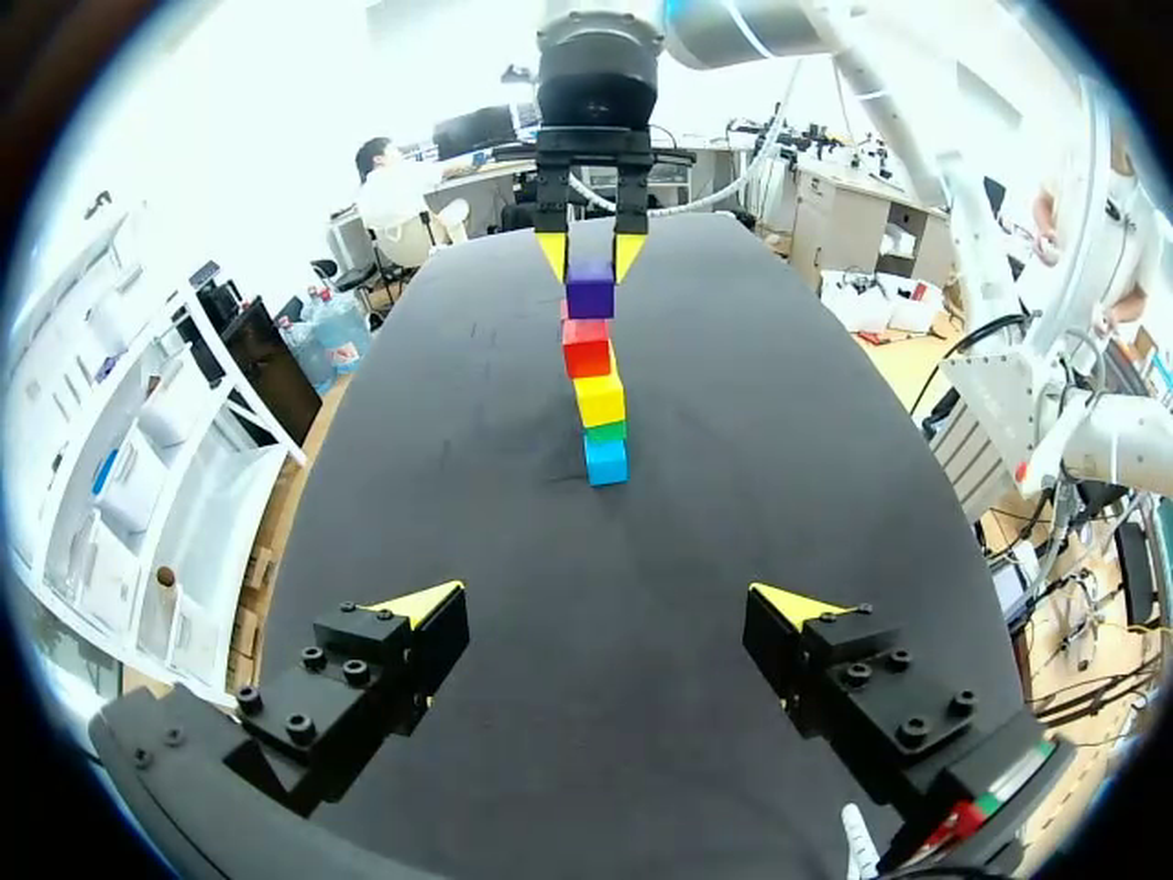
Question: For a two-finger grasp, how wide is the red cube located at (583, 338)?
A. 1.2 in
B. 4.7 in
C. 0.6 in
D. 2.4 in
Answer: A.

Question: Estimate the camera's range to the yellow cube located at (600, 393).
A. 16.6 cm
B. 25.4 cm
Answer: B.

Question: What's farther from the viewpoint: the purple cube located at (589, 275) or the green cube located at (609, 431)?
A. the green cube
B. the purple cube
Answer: A.

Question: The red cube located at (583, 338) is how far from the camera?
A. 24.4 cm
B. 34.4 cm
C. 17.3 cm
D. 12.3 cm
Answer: A.

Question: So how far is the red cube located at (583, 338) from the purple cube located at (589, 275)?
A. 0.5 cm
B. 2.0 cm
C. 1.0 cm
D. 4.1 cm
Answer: D.

